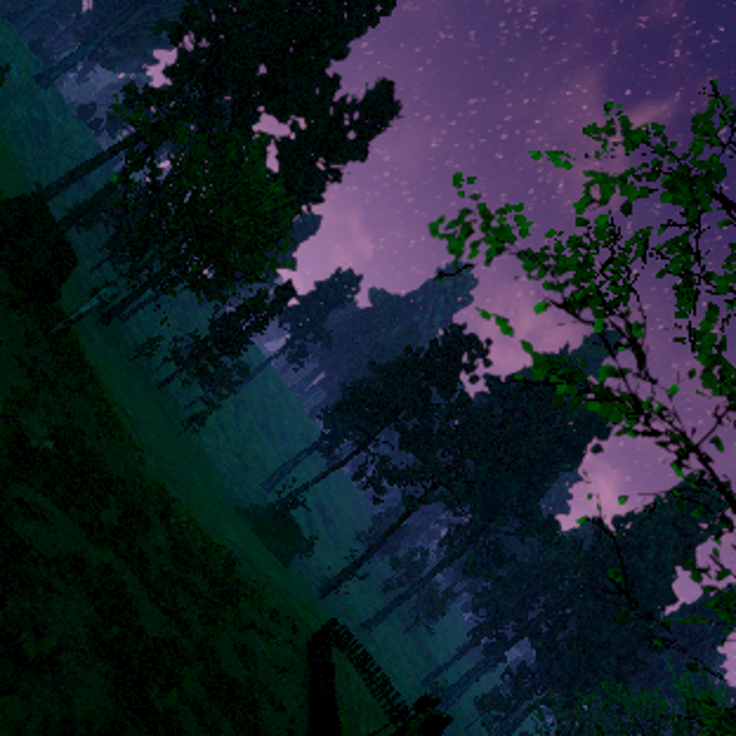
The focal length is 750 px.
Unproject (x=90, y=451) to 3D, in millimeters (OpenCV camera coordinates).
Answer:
(-8457, 2552, 21867)

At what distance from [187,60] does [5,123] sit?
2781 centimetres

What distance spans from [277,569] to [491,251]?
54264 millimetres

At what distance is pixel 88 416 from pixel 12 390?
261 inches

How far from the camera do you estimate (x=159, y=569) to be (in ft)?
66.2

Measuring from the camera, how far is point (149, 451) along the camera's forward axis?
4085cm

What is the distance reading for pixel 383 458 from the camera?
79629mm

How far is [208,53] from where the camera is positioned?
50.8m

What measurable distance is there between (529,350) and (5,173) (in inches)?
2020

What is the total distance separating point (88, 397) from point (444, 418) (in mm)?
55136

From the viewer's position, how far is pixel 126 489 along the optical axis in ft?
75.7

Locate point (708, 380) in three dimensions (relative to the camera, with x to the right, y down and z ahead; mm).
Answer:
(3346, 132, 8201)

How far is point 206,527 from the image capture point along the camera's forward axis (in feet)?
130

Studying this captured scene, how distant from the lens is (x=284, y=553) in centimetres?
6573

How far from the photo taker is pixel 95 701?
36.5 ft

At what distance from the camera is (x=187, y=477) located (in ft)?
154

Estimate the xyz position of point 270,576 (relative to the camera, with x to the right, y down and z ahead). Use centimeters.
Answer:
(-554, 1136, 4073)
